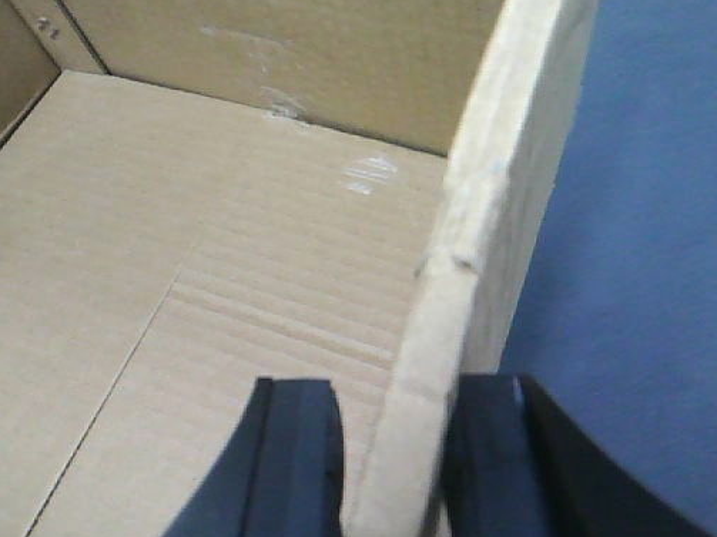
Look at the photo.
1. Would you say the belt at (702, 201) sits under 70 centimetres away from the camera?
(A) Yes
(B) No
A
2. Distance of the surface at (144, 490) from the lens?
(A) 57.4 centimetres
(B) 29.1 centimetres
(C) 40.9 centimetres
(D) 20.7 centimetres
B
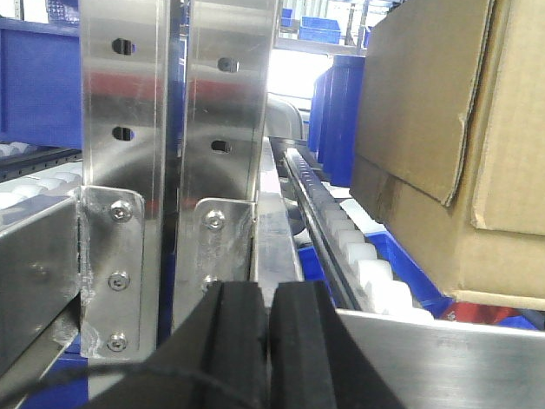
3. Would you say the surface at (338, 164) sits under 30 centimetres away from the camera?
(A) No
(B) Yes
A
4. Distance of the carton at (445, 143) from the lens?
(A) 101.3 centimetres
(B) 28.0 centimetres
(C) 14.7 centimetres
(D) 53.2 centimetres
B
